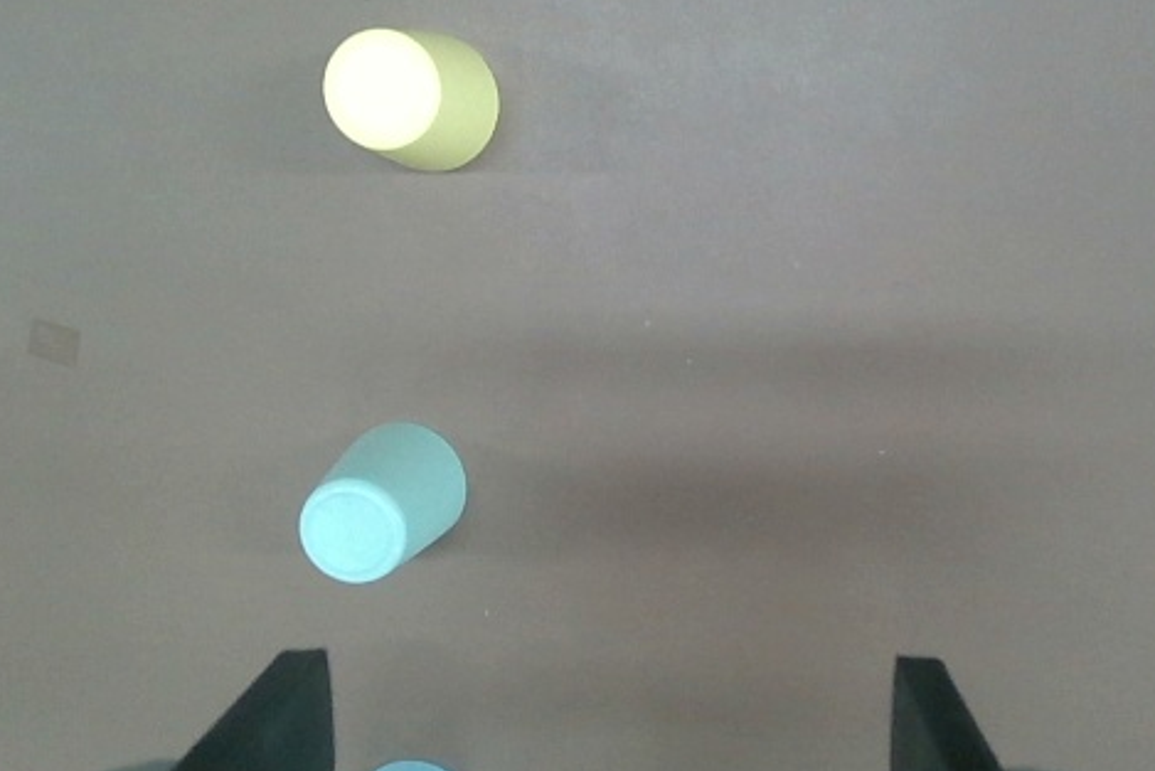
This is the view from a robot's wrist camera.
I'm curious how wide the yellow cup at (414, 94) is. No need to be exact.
My estimate is 0.06 m.
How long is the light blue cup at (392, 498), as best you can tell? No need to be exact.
I'd say 0.10 m.
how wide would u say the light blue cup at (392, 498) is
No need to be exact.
Approximately 0.06 m.
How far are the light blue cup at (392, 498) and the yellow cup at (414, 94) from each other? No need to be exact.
The distance is about 0.20 m.
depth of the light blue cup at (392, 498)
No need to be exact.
About 0.49 m.
